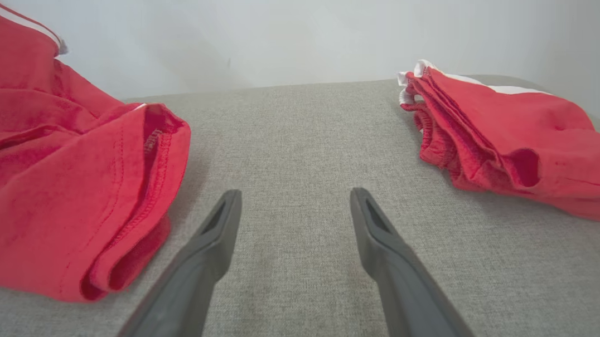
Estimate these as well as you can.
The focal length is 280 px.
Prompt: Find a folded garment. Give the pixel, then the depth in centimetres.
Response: (533, 135), 18.0 cm

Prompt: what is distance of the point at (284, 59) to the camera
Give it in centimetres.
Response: About 51.7 cm.

